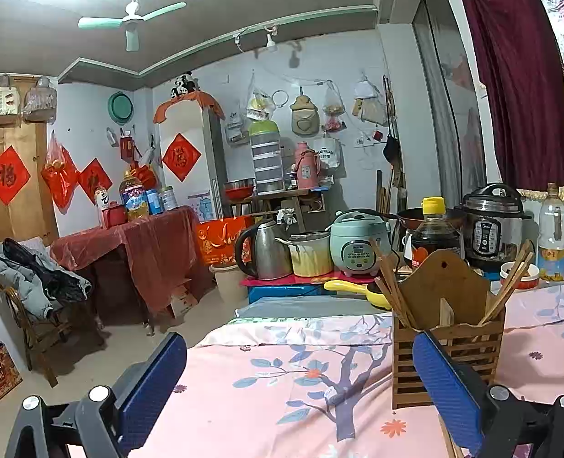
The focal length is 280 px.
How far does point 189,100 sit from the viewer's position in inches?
89.45

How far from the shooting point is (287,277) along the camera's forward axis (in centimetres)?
105.9

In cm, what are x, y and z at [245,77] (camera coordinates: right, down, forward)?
(-37.3, -148.4, 244.7)

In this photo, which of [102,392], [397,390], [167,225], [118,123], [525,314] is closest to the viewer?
[102,392]

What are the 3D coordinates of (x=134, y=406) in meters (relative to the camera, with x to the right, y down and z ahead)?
(-0.046, 0.051, 0.063)

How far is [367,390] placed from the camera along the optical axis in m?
0.336

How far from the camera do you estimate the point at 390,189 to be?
7.406ft

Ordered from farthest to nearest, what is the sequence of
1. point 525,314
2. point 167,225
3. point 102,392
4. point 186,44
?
point 186,44 → point 167,225 → point 525,314 → point 102,392

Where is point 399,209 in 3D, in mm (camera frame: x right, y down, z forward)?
(969, -177, 2201)

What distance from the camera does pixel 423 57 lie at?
1.835m

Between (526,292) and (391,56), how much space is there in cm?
216.8

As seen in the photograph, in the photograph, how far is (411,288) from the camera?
334 mm

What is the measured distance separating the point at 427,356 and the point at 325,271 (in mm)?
932

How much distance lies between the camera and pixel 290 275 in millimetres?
1077

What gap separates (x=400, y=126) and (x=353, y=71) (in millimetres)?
681

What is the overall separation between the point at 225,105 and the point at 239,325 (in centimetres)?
244.5

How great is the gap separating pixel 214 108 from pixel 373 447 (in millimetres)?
2727

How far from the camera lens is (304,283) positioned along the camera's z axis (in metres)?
0.966

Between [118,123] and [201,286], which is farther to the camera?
[118,123]

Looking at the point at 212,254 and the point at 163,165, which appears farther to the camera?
the point at 163,165

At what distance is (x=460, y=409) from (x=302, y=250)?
94.8 centimetres

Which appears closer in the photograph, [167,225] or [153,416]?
[153,416]

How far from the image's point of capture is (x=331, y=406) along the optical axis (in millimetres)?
315
